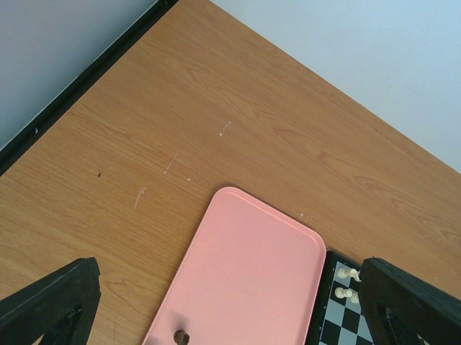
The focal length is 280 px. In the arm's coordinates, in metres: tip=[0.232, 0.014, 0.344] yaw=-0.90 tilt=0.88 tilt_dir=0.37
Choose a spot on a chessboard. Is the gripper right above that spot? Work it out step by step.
Chessboard: at (338, 323)
Spot straight below the gripper: (146, 285)
Gap right in the image ≈ 0.301 m
Gap up in the image ≈ -0.054 m
Image right, in the arm's axes = (cos(yaw), sin(yaw)) = (cos(-0.90), sin(-0.90)) = (0.622, -0.783)
Image up, in the arm's axes = (-sin(yaw), cos(yaw)) = (0.783, 0.622)
Move = gap right × image right + gap up × image up = 0.301 × (0.622, -0.783) + (-0.054) × (0.783, 0.622) = (0.145, -0.269) m
Target = tip + move = (0.232, 0.014) + (0.145, -0.269) = (0.377, -0.255) m
Length of the move = √(0.145² + (-0.269)²) = 0.306 m
Lined up (within 0.02 m)? 0.306 ≥ 0.02, so no
